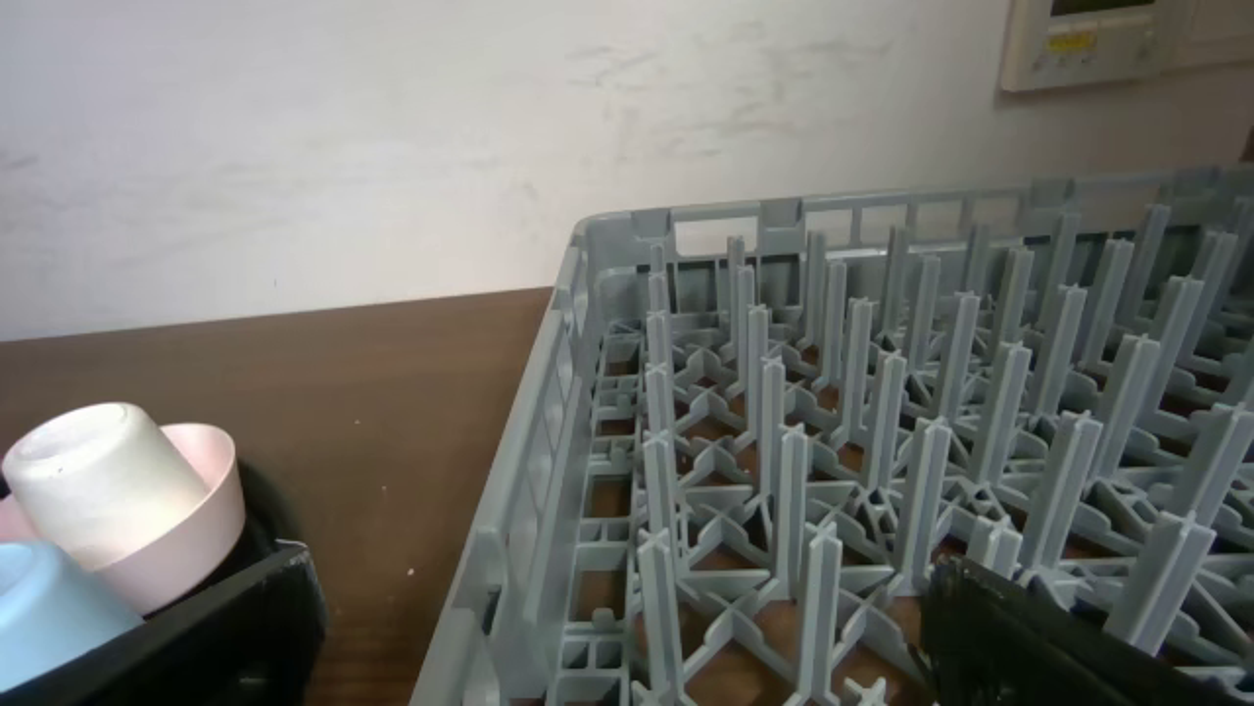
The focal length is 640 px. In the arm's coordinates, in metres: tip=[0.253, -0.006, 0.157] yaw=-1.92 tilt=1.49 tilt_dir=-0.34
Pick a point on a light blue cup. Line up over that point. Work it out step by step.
Light blue cup: pixel (63, 614)
Going straight down, the gripper lands: below the image
Gap right in the image ≈ -0.223 m
Gap up in the image ≈ 0.091 m
Image right, in the arm's axes = (cos(yaw), sin(yaw)) = (cos(-1.92), sin(-1.92)) = (-0.342, -0.940)
Image up, in the arm's axes = (-sin(yaw), cos(yaw)) = (0.940, -0.342)
Move = gap right * image right + gap up * image up = -0.223 * (-0.342, -0.940) + 0.091 * (0.940, -0.342) = (0.162, 0.178) m
Target = tip + move = (0.253, -0.006) + (0.162, 0.178) = (0.415, 0.172) m
Length of the move = sqrt(0.162^2 + 0.178^2) = 0.241 m
Lined up before the move (within 0.02 m)? 0.241 >= 0.02, so no
